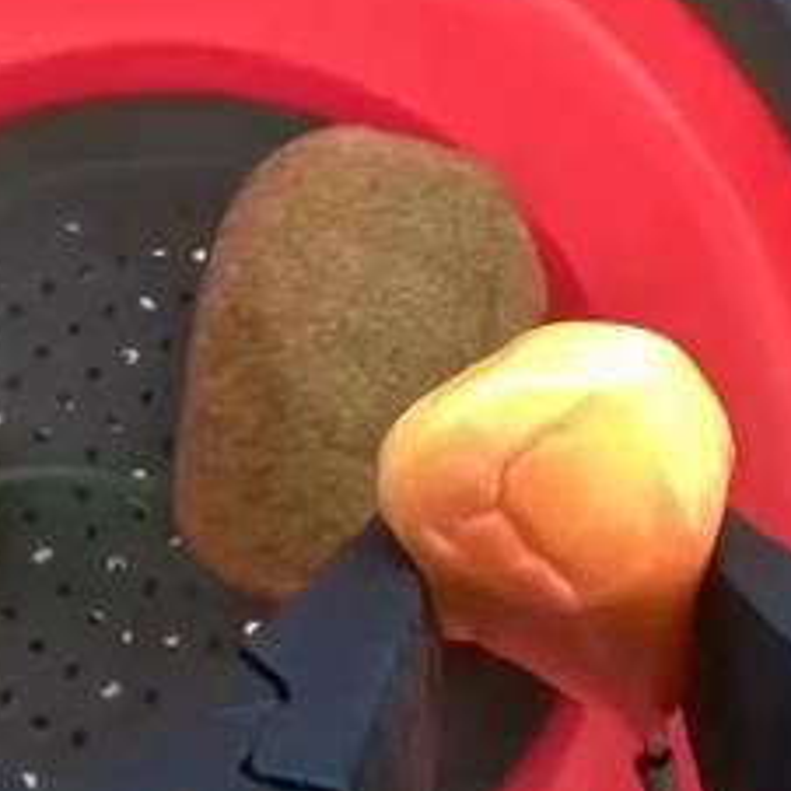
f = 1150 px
Operator: To pan the camera from the small orange-yellow fruit seen at (558, 509) toward the kiwi, which way should it turn, right or left?
Robot: left
Operator: If you packed items into a bag while scanning the picture left to right, would the kiwi go in after the small orange-yellow fruit seen at (558, 509)?
Robot: no
Operator: Of the small orange-yellow fruit seen at (558, 509) and the kiwi, is the small orange-yellow fruit seen at (558, 509) the one that isn't nearer the camera?
Robot: no
Operator: If this photo were flipped upside down, would the small orange-yellow fruit seen at (558, 509) appear above the kiwi?
Robot: yes
